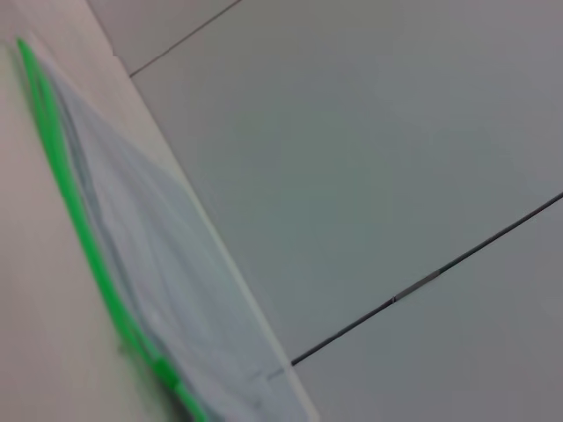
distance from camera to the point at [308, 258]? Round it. About 51 centimeters.
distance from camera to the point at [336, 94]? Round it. About 57 centimeters.
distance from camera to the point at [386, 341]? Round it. About 48 centimeters.
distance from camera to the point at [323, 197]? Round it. About 54 centimeters.
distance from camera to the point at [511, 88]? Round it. About 51 centimeters.
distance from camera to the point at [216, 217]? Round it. About 55 centimeters.
